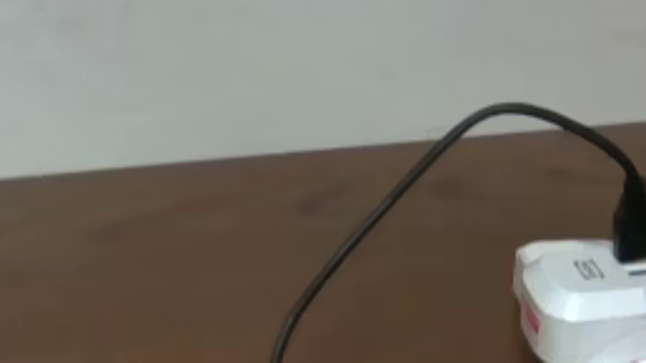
From the lens, the spot at column 11, row 189 is about 0.609 meters away.
The spot at column 329, row 234 appears at a camera distance of 0.509 meters.
As the crow flies, the spot at column 93, row 309 to the spot at column 329, row 234 is 0.151 meters.
The spot at column 371, row 83 sits 0.609 meters from the camera.
